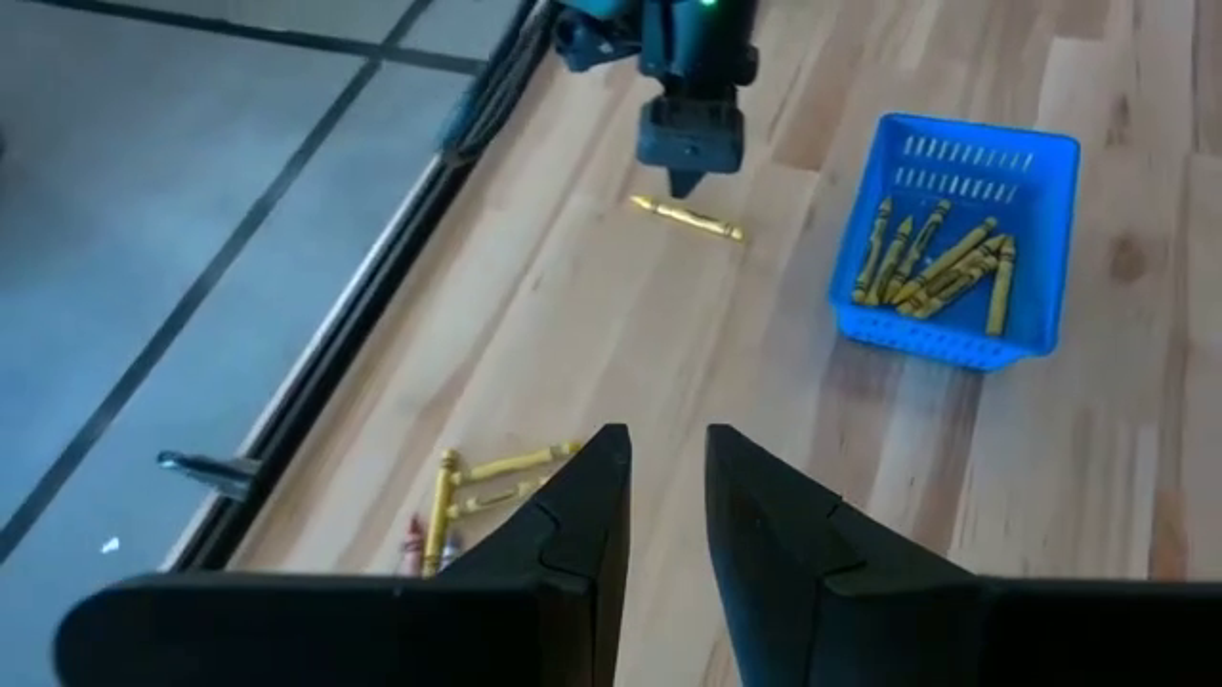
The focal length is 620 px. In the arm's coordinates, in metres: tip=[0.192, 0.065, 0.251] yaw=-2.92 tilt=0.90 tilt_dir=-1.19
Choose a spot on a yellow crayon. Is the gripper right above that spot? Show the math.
Yellow crayon: at (884, 208)
Going straight down, the gripper lands at: (731, 627)
Offset right in the image ≈ 0.130 m
Offset up in the image ≈ 0.260 m
Image right, in the arm's axes = (cos(yaw), sin(yaw)) = (cos(-2.92), sin(-2.92)) = (-0.976, -0.220)
Image up, in the arm's axes = (-sin(yaw), cos(yaw)) = (0.220, -0.976)
Move = offset right × image right + offset up × image up = 0.130 × (-0.976, -0.220) + 0.260 × (0.220, -0.976) = (-0.070, -0.282) m
Target = tip + move = (0.192, 0.065) + (-0.070, -0.282) = (0.122, -0.217) m
Length of the move = √((-0.070)² + (-0.282)²) = 0.291 m
Lined up (within 0.02 m)? 0.291 ≥ 0.02, so no
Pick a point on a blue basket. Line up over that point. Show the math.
Blue basket: at (999, 170)
Going straight down, the gripper lands at: (731, 627)
Offset right in the image ≈ 0.197 m
Offset up in the image ≈ 0.260 m
Image right, in the arm's axes = (cos(yaw), sin(yaw)) = (cos(-2.92), sin(-2.92)) = (-0.976, -0.220)
Image up, in the arm's axes = (-sin(yaw), cos(yaw)) = (0.220, -0.976)
Move = offset right × image right + offset up × image up = 0.197 × (-0.976, -0.220) + 0.260 × (0.220, -0.976) = (-0.135, -0.297) m
Target = tip + move = (0.192, 0.065) + (-0.135, -0.297) = (0.057, -0.232) m
Length of the move = √((-0.135)² + (-0.297)²) = 0.326 m
Already lined up (within 0.02 m)? 0.326 ≥ 0.02, so no
